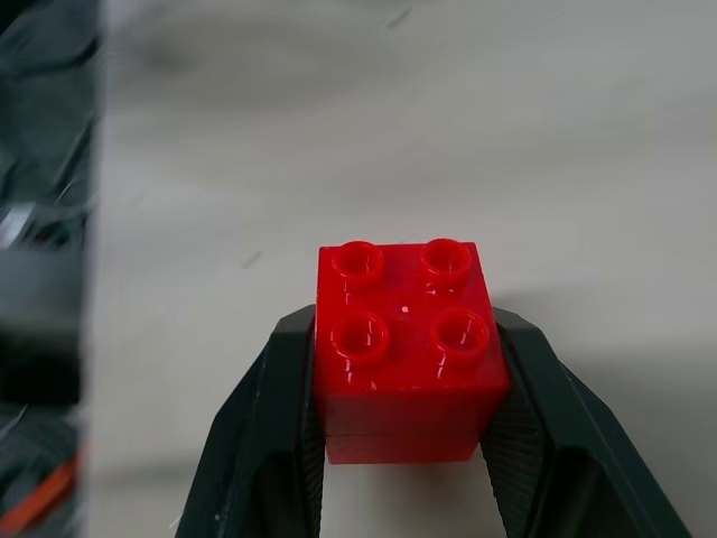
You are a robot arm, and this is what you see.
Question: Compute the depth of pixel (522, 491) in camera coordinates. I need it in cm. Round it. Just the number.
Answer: 7

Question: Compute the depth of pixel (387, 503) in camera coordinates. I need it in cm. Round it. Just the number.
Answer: 8

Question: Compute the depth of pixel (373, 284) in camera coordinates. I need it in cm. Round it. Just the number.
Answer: 8

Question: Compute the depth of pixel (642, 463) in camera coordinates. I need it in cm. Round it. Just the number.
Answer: 6

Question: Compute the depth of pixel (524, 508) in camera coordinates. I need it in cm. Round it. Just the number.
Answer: 6

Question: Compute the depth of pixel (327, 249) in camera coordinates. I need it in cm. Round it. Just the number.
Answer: 9

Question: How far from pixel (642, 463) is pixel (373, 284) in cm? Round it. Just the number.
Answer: 5

